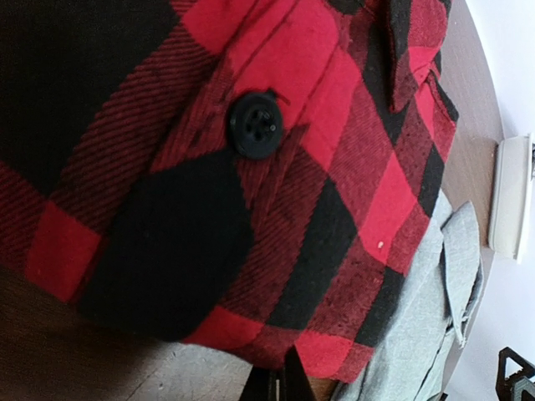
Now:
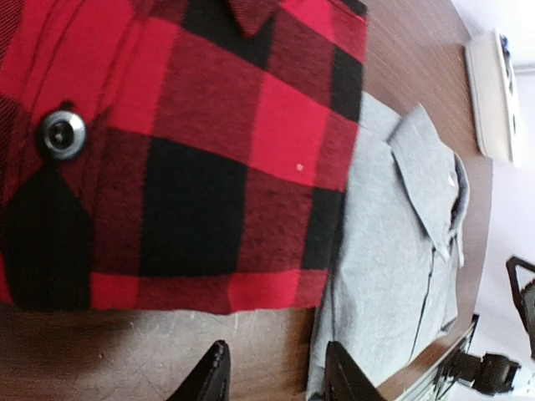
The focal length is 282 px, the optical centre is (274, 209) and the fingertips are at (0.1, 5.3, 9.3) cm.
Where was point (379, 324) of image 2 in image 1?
[392, 388]
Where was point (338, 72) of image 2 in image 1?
[429, 168]
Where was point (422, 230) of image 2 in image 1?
[446, 311]
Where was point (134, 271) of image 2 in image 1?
[264, 317]
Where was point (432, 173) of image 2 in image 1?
[467, 265]
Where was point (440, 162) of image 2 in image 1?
[474, 256]
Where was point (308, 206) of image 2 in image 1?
[379, 283]
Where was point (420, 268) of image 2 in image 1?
[434, 344]
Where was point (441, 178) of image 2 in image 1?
[472, 270]
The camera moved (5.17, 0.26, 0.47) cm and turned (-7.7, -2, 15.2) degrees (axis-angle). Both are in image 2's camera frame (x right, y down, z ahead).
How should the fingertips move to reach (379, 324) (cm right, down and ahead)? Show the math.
In image 1: (392, 388)
Lens distortion: too large to triangulate
Estimated depth ~ 16.9 cm
Right of the camera ~ 7.0 cm
Down from the camera ~ 7.7 cm
From the fingertips = (right, down, depth) - fingertips = (7.0, 7.7, 16.9) - (0.1, 5.3, 9.3) = (6.9, 2.4, 7.6) cm
If I closed now, would that point be between the fingertips? no
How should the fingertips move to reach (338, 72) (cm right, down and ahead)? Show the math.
In image 1: (429, 168)
Lens distortion: too large to triangulate
Estimated depth ~ 12.6 cm
Right of the camera ~ 3.2 cm
Down from the camera ~ -6.8 cm
From the fingertips = (right, down, depth) - fingertips = (3.2, -6.8, 12.6) - (0.1, 5.3, 9.3) = (3.1, -12.1, 3.3) cm
If I closed now, would that point be between the fingertips? no
